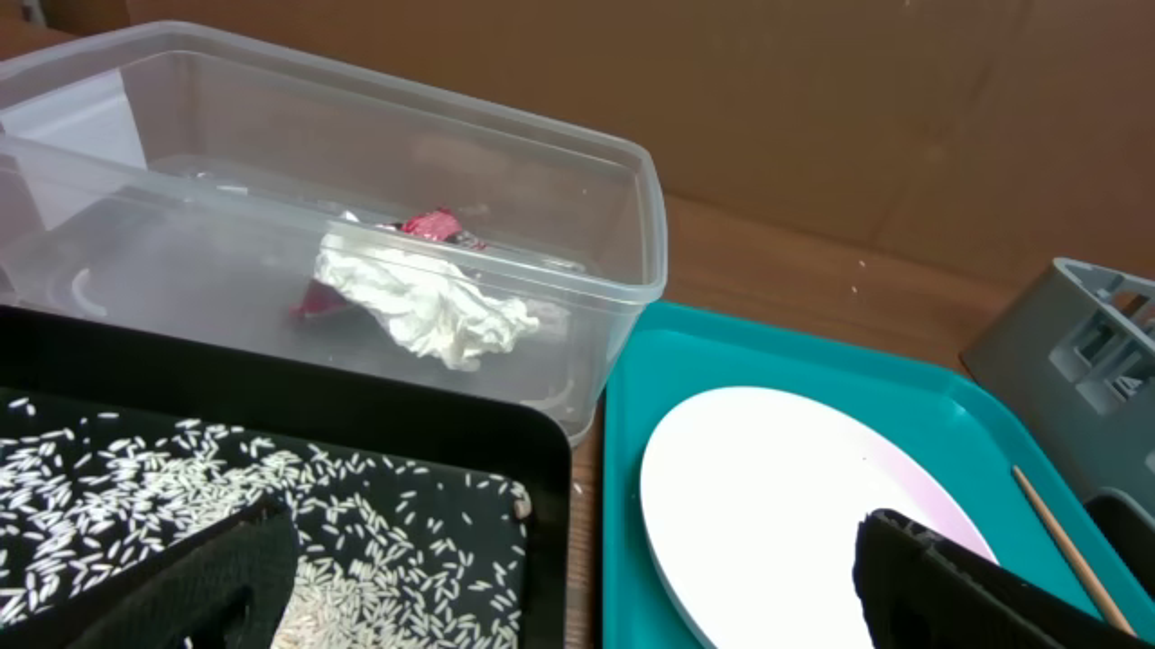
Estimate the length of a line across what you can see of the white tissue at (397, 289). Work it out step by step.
Actual span ~ 9.2 cm
Edges: (322, 250), (510, 349)
Apparent span = sqrt((510 - 322)**2 + (349 - 250)**2) = 212 px
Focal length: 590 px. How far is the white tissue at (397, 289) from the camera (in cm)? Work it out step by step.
Distance = focal length * actual span / apparent span = 590 * 9.2 / 212 = 25.6 cm
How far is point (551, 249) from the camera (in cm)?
43.3
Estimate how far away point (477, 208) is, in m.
0.417
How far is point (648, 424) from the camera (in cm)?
33.8
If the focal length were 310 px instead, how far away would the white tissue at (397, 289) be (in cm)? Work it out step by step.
Distance = focal length * actual span / apparent span = 310 * 9.2 / 212 = 13.5 cm
